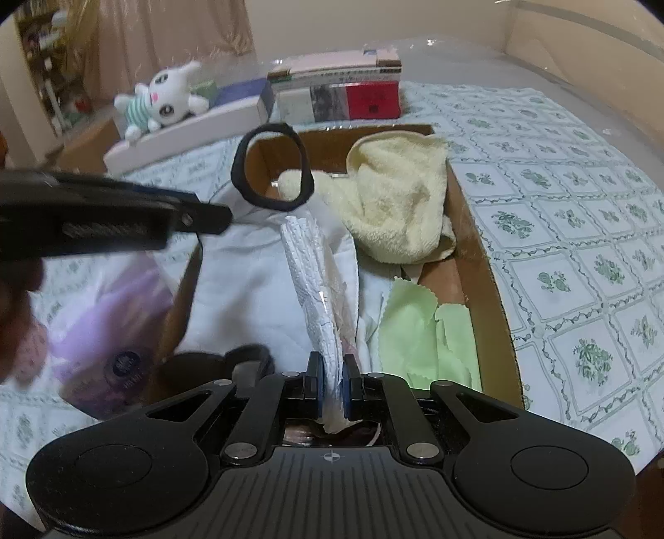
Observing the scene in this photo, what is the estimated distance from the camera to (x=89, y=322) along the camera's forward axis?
0.189 metres

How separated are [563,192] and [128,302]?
51.8 cm

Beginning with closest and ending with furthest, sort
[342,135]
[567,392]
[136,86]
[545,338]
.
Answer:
1. [567,392]
2. [545,338]
3. [342,135]
4. [136,86]

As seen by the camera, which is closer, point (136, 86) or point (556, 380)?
point (556, 380)

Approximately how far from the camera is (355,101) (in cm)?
47.3

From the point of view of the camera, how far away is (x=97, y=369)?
7.09 inches

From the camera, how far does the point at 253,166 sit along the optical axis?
0.332 meters

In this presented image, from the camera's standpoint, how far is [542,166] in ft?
1.214

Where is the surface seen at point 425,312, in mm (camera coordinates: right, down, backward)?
(62, 17, -197)

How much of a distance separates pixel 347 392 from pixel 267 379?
2.6 cm

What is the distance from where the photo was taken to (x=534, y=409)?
17.9 centimetres

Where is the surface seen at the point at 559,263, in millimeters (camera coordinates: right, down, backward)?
(236, -25, -258)

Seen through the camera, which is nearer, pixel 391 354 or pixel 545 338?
pixel 391 354

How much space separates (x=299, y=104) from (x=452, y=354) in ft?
1.622

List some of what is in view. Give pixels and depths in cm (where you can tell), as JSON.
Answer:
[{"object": "white paper towel", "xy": [315, 282], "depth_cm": 14.0}, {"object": "shallow cardboard box", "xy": [489, 265]}, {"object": "yellow towel", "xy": [398, 199], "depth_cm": 24.1}, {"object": "white fabric bag", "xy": [249, 286]}, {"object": "white plush cat", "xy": [166, 95], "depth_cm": 43.7}, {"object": "light green cloth", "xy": [418, 331], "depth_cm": 18.9}]

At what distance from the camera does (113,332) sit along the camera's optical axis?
18.8cm

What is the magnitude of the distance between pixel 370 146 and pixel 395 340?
0.204 metres

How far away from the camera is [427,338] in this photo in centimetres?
18.9
